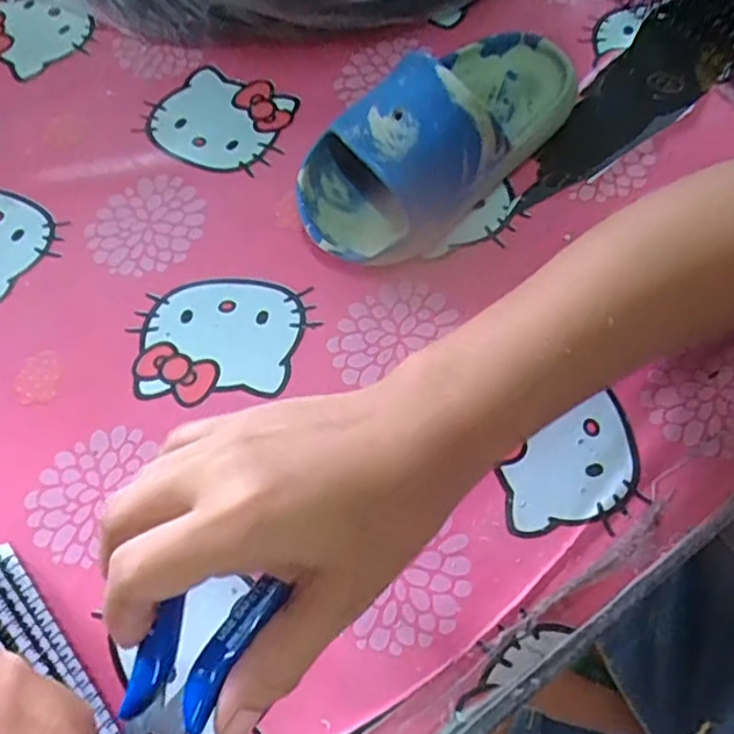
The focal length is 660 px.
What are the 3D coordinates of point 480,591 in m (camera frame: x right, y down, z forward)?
(0.049, 0.098, 0.286)

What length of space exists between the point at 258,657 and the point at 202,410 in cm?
14.7

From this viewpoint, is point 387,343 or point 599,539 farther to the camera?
point 387,343

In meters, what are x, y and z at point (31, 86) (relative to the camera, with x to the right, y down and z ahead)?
(-0.214, -0.179, 0.419)

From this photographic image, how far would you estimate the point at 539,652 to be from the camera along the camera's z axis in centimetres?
27.4

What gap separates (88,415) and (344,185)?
0.180m

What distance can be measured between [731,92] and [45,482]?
426 millimetres

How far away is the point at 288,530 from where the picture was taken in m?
0.191

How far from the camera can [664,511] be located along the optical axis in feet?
0.955

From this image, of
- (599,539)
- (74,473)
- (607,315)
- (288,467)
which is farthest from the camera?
(74,473)

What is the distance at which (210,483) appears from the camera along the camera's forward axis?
20.1cm

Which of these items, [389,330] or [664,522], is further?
[389,330]

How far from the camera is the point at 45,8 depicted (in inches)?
17.49

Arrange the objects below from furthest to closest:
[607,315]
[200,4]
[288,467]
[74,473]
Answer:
[200,4] → [74,473] → [607,315] → [288,467]

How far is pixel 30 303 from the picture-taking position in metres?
0.356

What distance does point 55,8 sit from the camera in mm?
444

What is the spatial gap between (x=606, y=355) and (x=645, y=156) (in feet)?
0.597

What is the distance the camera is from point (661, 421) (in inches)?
12.14

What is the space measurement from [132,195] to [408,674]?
0.293 meters

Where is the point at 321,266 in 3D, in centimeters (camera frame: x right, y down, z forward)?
(-2.5, -5.4, 35.2)

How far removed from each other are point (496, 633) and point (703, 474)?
118 millimetres

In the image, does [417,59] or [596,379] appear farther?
[417,59]

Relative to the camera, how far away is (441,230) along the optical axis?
347 millimetres
